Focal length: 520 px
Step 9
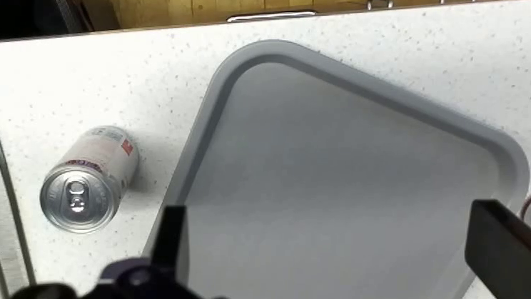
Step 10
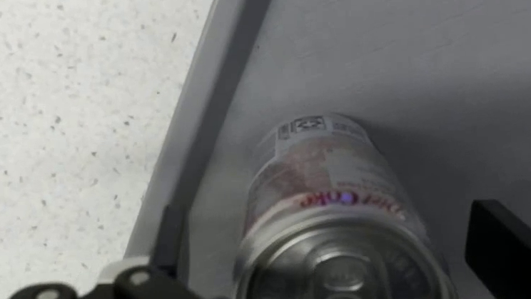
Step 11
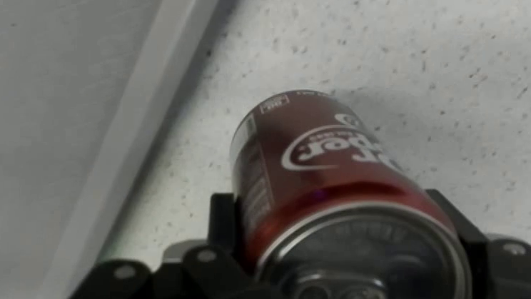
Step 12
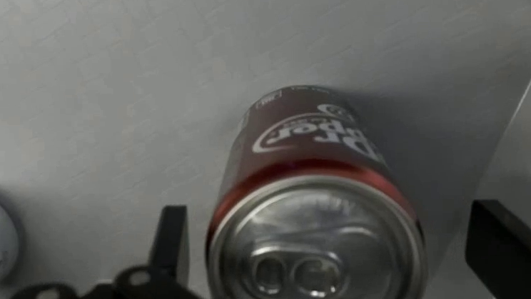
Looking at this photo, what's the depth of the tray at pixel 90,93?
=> 223 mm
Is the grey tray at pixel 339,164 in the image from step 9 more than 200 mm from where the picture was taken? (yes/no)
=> Yes
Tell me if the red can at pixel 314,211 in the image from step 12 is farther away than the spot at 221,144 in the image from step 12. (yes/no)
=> No
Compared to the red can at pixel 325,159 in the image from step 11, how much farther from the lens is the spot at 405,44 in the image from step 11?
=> 100 mm
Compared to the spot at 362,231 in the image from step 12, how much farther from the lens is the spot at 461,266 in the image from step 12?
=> 111 mm
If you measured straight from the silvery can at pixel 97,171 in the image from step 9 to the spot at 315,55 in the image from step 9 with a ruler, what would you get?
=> 201 mm
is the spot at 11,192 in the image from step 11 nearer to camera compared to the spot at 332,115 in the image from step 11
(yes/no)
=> No
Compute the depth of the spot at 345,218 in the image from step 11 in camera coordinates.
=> 126 mm
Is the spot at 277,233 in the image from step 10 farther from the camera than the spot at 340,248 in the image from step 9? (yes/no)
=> No
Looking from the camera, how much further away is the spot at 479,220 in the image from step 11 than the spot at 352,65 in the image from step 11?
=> 43 mm
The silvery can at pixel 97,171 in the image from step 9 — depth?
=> 364 mm
